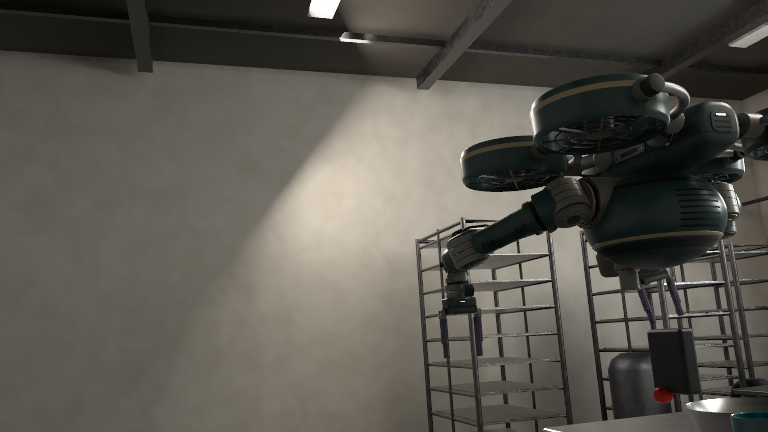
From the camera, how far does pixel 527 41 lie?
21.970 ft

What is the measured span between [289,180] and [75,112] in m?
2.206

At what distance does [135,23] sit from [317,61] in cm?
200.6

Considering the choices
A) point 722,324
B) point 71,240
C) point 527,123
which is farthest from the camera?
point 527,123

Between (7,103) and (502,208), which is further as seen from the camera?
(502,208)

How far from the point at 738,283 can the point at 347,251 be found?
12.501ft

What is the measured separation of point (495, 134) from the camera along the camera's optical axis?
7.653 metres

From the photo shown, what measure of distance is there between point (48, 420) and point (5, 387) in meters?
0.476

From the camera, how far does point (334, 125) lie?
706.2 centimetres

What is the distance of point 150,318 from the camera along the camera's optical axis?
610.7 centimetres

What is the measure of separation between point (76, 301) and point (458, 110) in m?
4.603

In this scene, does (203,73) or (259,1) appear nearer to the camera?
(259,1)

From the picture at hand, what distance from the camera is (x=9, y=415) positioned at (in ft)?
18.401

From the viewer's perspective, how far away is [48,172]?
6096 mm

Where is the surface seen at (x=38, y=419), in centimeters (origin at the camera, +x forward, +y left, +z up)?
(566.8, 309.5, -182.3)

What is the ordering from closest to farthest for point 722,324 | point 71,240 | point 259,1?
point 259,1, point 71,240, point 722,324

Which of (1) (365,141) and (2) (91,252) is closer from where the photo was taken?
(2) (91,252)

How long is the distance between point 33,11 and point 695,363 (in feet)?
18.637

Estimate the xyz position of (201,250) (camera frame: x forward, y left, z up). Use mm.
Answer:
(6373, 1838, -347)

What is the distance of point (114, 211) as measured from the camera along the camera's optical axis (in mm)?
6203

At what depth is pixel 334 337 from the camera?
6.594 meters

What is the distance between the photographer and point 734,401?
1.600 metres

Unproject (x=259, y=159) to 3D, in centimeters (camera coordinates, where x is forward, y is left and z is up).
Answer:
(673.3, 132.5, 60.1)
